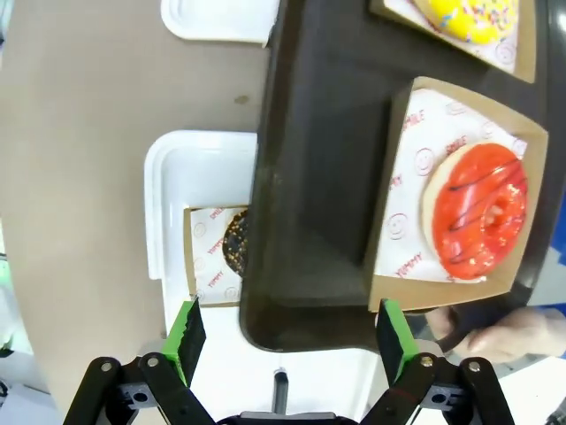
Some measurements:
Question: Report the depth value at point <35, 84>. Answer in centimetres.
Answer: About 30.0 centimetres.

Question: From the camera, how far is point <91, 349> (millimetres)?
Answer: Estimated at 411 millimetres.

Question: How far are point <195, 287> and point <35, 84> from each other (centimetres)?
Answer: approx 34.7 centimetres

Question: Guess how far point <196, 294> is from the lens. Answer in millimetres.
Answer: 392 millimetres from the camera.

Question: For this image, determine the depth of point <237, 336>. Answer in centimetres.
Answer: Somewhere near 43.1 centimetres.

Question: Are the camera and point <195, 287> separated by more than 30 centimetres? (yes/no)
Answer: Yes.

